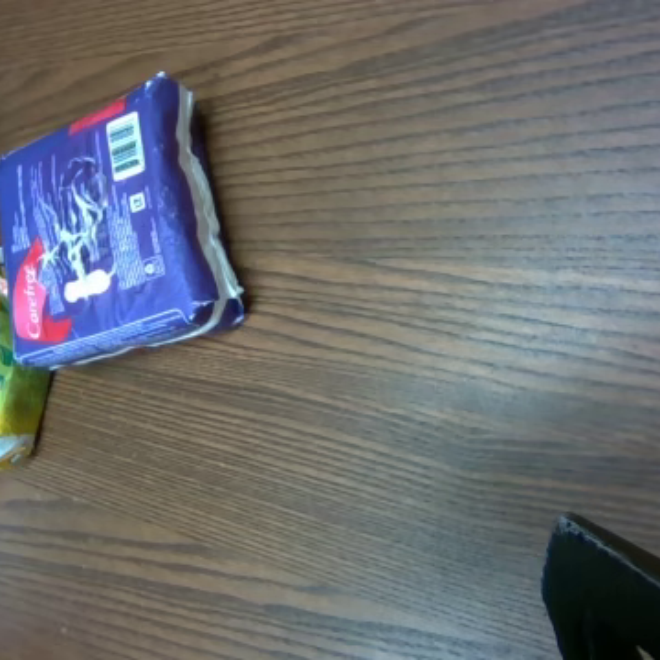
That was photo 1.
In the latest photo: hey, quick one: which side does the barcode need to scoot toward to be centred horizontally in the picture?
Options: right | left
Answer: right
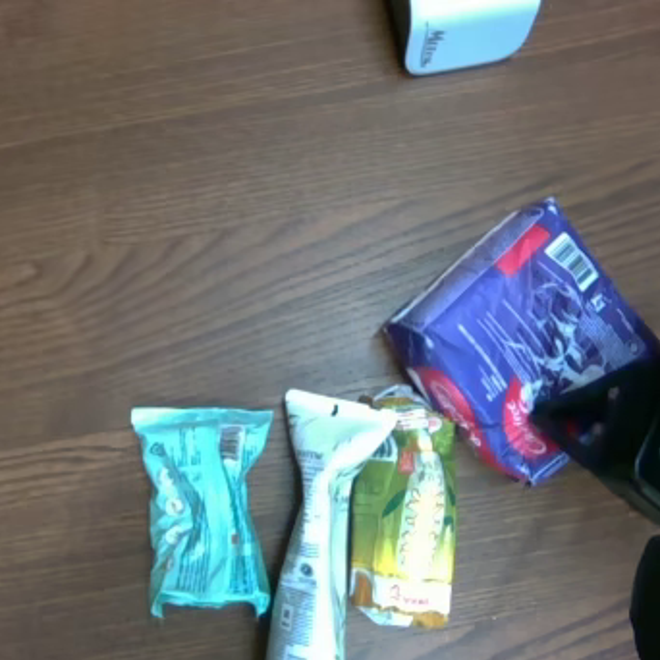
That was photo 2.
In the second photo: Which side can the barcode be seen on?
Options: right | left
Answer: right
